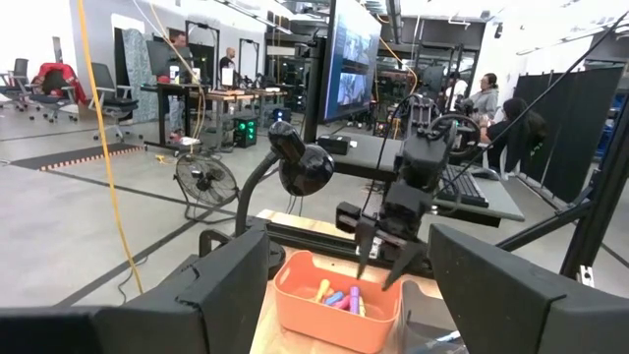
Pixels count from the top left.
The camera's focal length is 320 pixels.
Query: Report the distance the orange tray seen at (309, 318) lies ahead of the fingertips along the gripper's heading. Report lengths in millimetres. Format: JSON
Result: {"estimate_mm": 298}
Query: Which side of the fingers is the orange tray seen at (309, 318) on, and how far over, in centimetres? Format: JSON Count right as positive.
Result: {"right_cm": -2.4}
